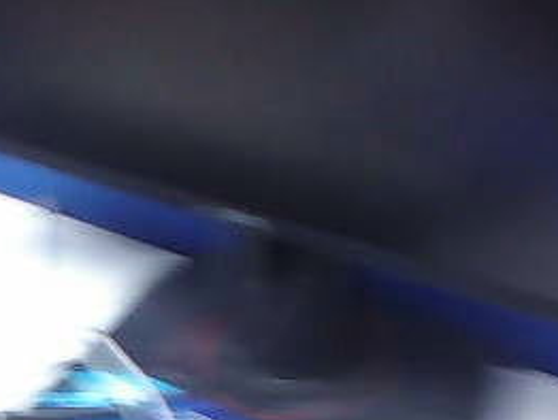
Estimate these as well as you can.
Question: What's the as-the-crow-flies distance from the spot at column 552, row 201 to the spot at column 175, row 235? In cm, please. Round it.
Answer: I get 37 cm.

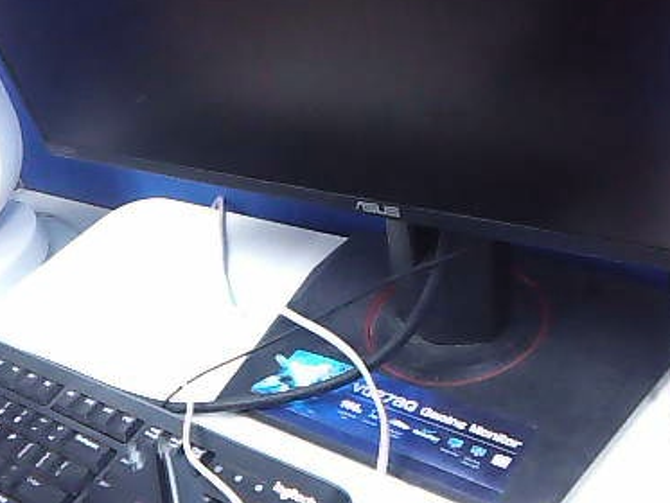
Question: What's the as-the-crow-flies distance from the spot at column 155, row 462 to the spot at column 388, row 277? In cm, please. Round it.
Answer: I get 33 cm.

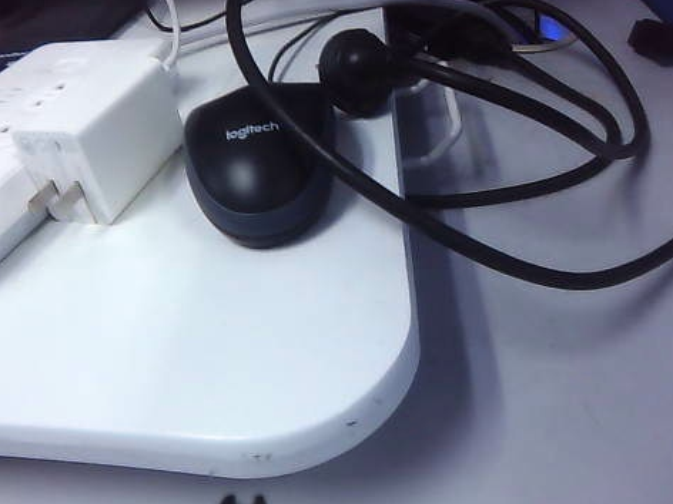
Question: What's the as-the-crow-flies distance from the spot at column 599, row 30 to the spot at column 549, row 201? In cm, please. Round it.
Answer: I get 22 cm.

